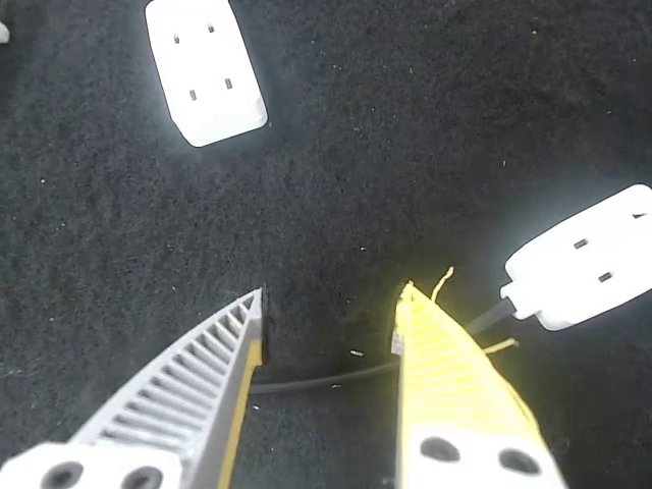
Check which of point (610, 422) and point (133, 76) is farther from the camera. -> point (133, 76)
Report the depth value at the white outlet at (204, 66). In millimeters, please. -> 149
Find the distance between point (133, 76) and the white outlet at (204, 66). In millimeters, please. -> 41
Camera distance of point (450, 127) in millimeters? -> 172
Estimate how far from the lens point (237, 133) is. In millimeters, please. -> 163
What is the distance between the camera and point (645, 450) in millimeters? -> 148
